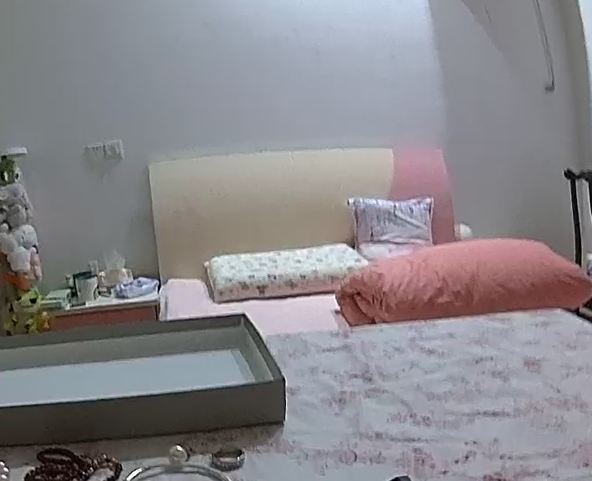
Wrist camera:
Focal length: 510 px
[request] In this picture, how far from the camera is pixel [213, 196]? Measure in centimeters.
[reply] Around 233.4 centimeters.
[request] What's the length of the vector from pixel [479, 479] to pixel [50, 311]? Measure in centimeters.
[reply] Roughly 200.8 centimeters in a straight line.
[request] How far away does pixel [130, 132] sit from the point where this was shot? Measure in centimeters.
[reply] Depth: 229.4 centimeters.
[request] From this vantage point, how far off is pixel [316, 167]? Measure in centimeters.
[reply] About 243.0 centimeters from the camera.
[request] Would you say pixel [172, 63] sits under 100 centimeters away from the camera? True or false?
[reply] False
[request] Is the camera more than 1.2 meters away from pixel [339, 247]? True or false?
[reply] True
